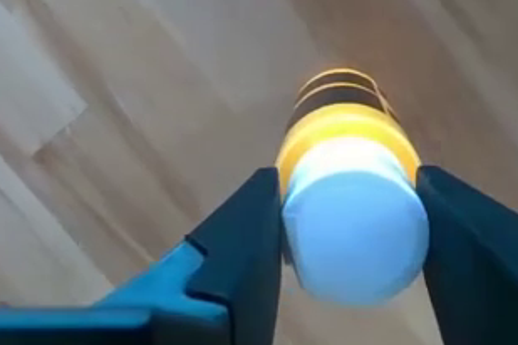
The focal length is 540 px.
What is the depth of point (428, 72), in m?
0.204
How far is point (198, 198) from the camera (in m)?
0.218
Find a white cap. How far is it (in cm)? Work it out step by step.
Position in the image: (354, 216)
Edges: (338, 137), (372, 303)
Apparent size = sqrt((372 - 338)^2 + (303 - 137)^2) = 169 px
Physical size ≈ 3.0 cm
Distance from the camera = focal length * physical size / apparent size = 540 * 3.0 / 169 = 9.6 cm
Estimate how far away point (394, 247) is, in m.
0.092
